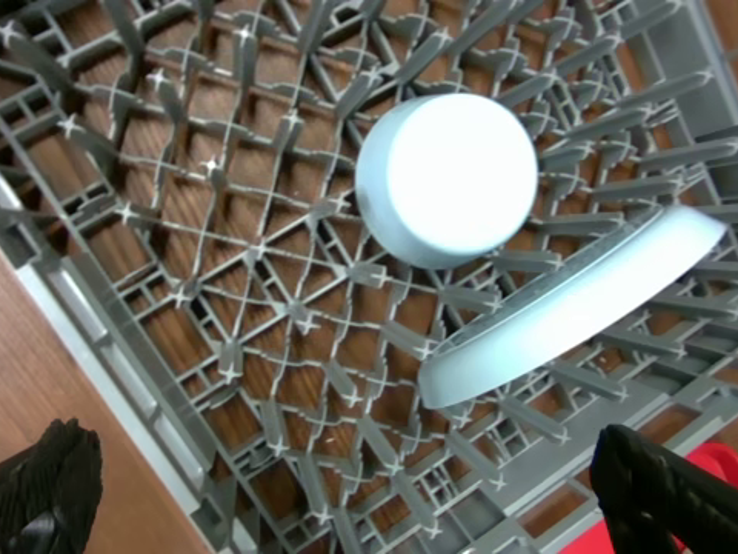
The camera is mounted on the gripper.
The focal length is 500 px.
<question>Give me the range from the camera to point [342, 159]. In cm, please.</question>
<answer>35.8</answer>
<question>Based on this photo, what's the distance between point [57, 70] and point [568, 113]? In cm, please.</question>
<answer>37.1</answer>
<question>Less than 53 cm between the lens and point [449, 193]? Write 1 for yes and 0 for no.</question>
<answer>1</answer>
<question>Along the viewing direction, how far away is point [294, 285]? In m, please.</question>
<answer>0.370</answer>
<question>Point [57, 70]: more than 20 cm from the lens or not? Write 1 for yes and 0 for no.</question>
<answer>1</answer>
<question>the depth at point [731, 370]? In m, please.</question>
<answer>0.391</answer>
